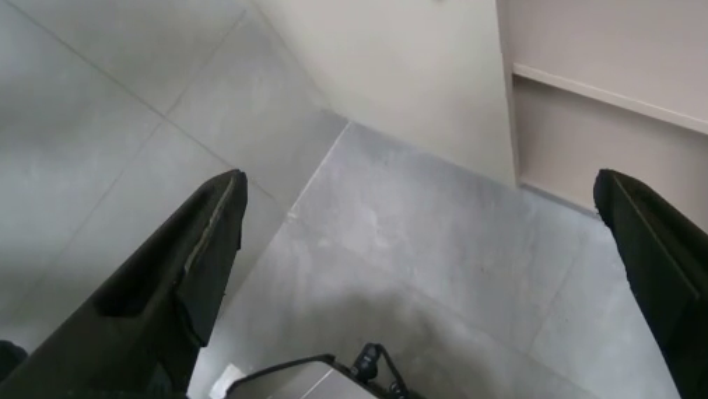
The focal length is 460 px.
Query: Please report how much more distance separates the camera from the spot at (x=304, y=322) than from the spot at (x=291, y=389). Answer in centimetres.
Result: 29.5
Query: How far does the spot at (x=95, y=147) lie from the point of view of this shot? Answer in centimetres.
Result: 62.4
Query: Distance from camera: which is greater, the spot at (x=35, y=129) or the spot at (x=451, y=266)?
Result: spot at (x=451, y=266)
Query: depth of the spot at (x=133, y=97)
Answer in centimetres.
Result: 61.7
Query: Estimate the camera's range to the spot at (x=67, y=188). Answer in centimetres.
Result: 62.5
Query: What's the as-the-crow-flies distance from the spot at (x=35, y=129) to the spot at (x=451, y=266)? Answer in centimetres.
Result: 65.2
